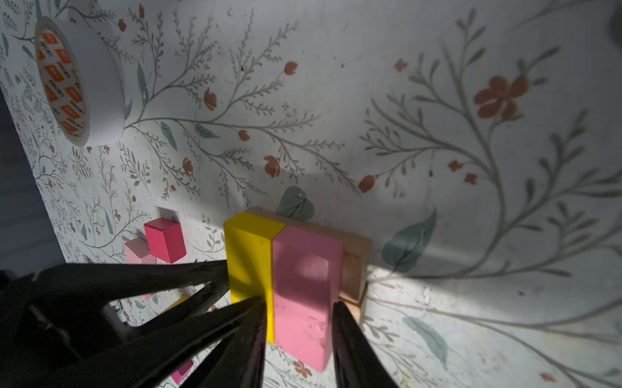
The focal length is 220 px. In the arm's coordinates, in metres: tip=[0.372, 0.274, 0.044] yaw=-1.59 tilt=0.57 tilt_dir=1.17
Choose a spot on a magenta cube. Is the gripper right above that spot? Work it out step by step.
Magenta cube: at (164, 240)
Where the gripper would land: (301, 308)
Gap right in the image ≈ -0.135 m
Gap up in the image ≈ -0.011 m (measured in the arm's xy plane; from this camera angle, the point appears above the landing spot)
Image right, in the arm's axes = (cos(yaw), sin(yaw)) = (cos(-1.59), sin(-1.59)) = (-0.019, -1.000)
Image up, in the arm's axes = (-sin(yaw), cos(yaw)) = (1.000, -0.019)
Move = gap right × image right + gap up × image up = -0.135 × (-0.019, -1.000) + (-0.011) × (1.000, -0.019) = (-0.008, 0.135) m
Target = tip + move = (0.372, 0.274) + (-0.008, 0.135) = (0.364, 0.409) m
Distance to move = √((-0.008)² + 0.135²) = 0.135 m
Lined up (within 0.02 m)? 0.135 ≥ 0.02, so no
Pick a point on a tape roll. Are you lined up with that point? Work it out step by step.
Tape roll: at (80, 80)
Where the gripper would land: (301, 308)
Gap right in the image ≈ -0.183 m
Gap up in the image ≈ 0.104 m
Image right, in the arm's axes = (cos(yaw), sin(yaw)) = (cos(-1.59), sin(-1.59)) = (-0.019, -1.000)
Image up, in the arm's axes = (-sin(yaw), cos(yaw)) = (1.000, -0.019)
Move = gap right × image right + gap up × image up = -0.183 × (-0.019, -1.000) + 0.104 × (1.000, -0.019) = (0.107, 0.181) m
Target = tip + move = (0.372, 0.274) + (0.107, 0.181) = (0.479, 0.455) m
Distance to move = √(0.107² + 0.181²) = 0.210 m
Lined up (within 0.02 m)? 0.210 ≥ 0.02, so no
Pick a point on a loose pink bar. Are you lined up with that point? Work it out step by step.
Loose pink bar: at (136, 250)
Where the gripper would land: (301, 308)
Gap right in the image ≈ -0.201 m
Gap up in the image ≈ -0.040 m (measured in the arm's xy plane; from this camera angle, the point appears above the landing spot)
Image right, in the arm's axes = (cos(yaw), sin(yaw)) = (cos(-1.59), sin(-1.59)) = (-0.019, -1.000)
Image up, in the arm's axes = (-sin(yaw), cos(yaw)) = (1.000, -0.019)
Move = gap right × image right + gap up × image up = -0.201 × (-0.019, -1.000) + (-0.040) × (1.000, -0.019) = (-0.036, 0.202) m
Target = tip + move = (0.372, 0.274) + (-0.036, 0.202) = (0.336, 0.476) m
Distance to move = √((-0.036)² + 0.202²) = 0.205 m
Lined up (within 0.02 m)? 0.205 ≥ 0.02, so no
